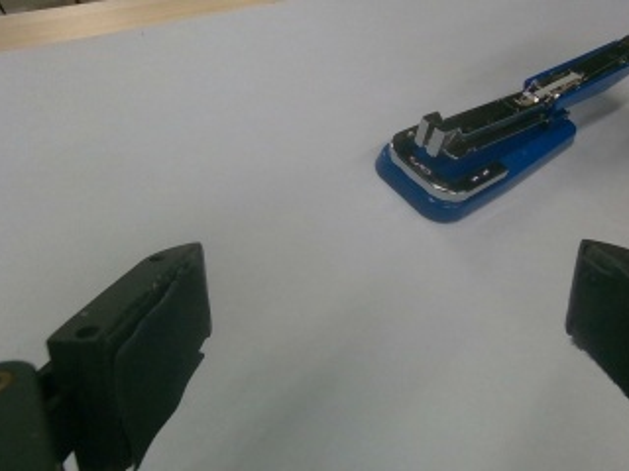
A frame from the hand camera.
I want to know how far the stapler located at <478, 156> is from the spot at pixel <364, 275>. 92mm
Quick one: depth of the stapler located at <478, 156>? 217mm
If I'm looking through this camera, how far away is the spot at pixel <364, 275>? 188mm
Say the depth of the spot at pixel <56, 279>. 178mm
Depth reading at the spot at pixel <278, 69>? 290mm
